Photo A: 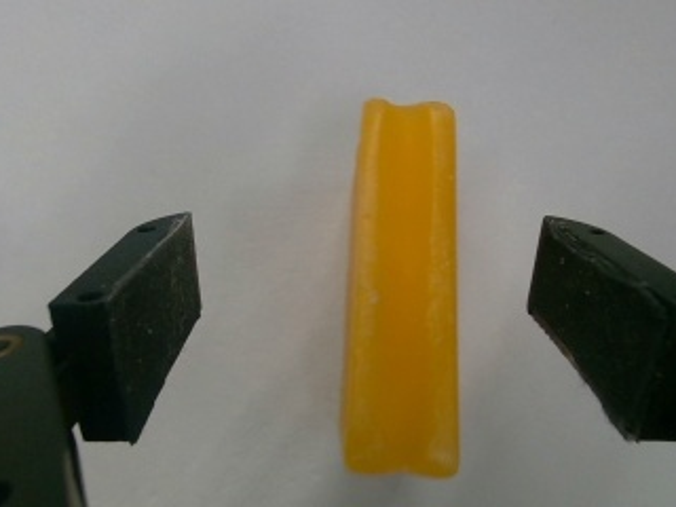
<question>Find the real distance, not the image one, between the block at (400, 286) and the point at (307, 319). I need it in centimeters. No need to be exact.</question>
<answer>7</answer>
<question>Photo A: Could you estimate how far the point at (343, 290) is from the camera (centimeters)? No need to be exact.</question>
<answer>20</answer>
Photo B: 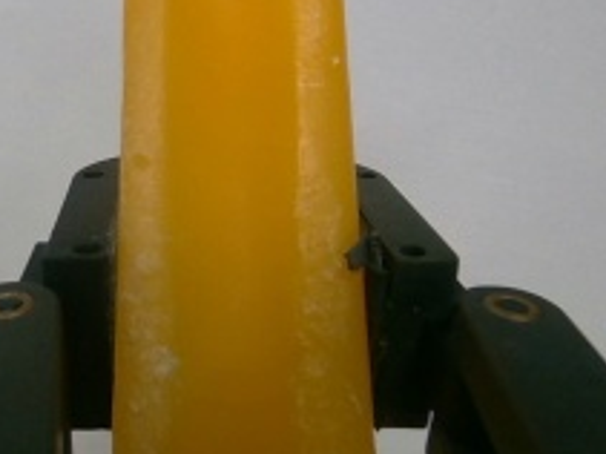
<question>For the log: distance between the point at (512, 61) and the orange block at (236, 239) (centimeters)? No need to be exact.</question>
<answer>21</answer>
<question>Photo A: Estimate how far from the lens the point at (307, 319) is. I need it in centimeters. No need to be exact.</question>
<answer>19</answer>
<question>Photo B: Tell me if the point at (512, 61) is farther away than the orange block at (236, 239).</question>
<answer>yes</answer>
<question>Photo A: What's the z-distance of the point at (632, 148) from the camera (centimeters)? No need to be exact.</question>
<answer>21</answer>
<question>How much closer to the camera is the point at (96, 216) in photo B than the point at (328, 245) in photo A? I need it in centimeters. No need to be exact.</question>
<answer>11</answer>
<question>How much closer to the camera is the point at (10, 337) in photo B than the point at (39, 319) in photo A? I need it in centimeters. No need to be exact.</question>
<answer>12</answer>
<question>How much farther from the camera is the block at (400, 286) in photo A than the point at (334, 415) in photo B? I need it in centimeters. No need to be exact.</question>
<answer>5</answer>
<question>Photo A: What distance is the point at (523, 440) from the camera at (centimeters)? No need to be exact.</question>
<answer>18</answer>
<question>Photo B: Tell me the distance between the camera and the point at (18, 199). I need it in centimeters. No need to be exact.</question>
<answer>21</answer>
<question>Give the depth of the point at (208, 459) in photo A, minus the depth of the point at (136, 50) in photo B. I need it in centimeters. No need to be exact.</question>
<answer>9</answer>
